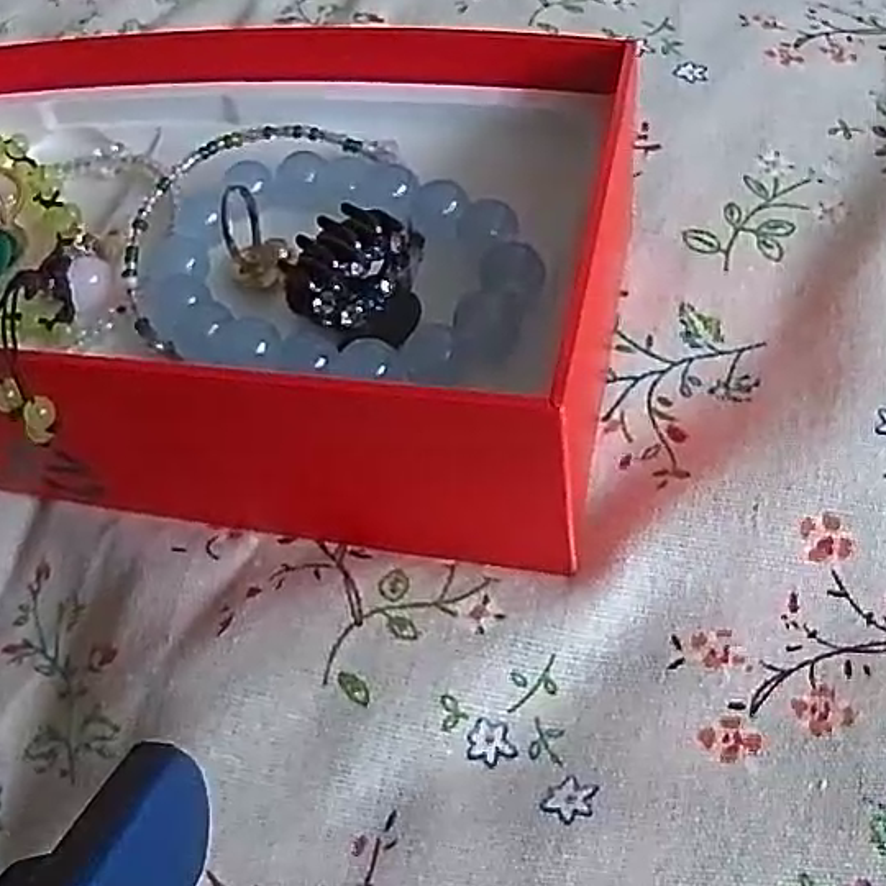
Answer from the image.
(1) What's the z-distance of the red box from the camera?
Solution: 16.4 cm
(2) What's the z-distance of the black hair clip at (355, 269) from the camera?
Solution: 16.8 cm
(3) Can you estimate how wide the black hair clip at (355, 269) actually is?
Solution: 2.2 cm
